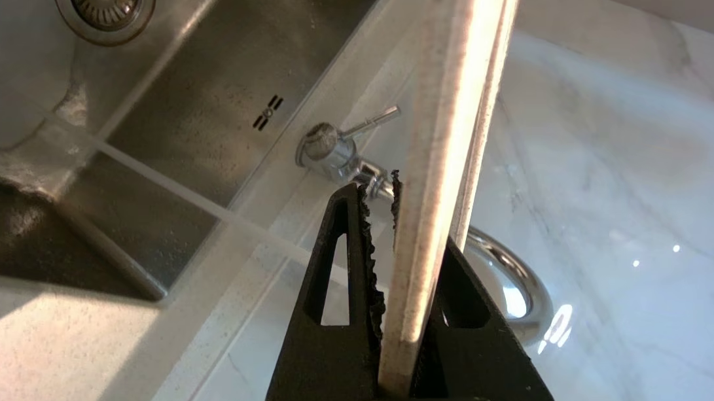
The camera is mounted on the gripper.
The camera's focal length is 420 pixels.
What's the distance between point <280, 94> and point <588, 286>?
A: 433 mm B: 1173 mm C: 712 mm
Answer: A
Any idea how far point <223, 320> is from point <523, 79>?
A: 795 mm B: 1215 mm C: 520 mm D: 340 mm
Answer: C
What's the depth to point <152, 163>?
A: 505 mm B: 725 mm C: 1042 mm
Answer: A
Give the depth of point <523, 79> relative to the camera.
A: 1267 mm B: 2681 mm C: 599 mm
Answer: C
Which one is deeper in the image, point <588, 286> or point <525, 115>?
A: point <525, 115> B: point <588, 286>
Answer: A
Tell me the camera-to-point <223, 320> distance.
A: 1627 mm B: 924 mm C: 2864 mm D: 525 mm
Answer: D
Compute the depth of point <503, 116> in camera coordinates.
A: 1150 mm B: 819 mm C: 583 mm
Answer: C
